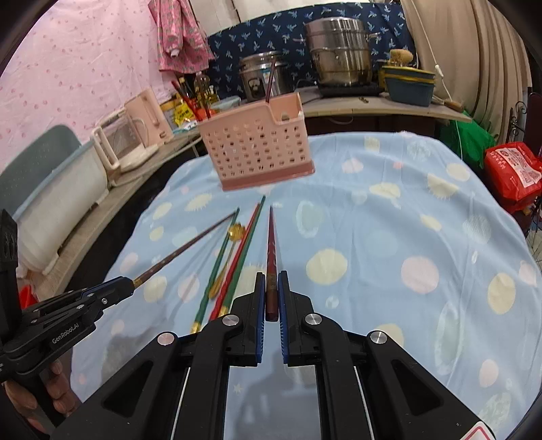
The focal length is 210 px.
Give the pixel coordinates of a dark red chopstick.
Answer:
(271, 243)

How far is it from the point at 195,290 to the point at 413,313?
0.824ft

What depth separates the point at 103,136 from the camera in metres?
0.476

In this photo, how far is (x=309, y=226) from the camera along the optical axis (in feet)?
0.913

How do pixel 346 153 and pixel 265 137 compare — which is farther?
pixel 346 153

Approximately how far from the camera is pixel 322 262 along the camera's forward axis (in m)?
0.233

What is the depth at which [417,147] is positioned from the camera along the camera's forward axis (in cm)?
32.3

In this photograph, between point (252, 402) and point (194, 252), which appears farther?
point (194, 252)

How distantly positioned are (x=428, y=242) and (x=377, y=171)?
17.5 cm

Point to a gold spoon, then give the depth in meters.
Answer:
[234, 234], 0.294 meters

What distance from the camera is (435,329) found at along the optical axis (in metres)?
0.133

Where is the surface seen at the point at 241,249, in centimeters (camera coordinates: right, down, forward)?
(-4.1, 2.9, 27.6)

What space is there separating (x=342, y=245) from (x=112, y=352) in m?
0.346

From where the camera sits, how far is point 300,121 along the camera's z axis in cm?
31.1

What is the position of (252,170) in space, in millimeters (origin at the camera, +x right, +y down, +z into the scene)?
(-36, -105, 376)

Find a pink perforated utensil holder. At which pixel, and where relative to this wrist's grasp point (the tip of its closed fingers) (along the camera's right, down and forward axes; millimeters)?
[258,149], offset (-26, -172, 214)

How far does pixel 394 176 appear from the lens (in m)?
0.302

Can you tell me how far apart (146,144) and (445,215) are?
90.2 cm

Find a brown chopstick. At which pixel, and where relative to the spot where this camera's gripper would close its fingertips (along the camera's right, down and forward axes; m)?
(189,243), offset (-0.130, -0.013, 0.178)

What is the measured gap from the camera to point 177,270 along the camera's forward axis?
282 mm

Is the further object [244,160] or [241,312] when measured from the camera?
[244,160]
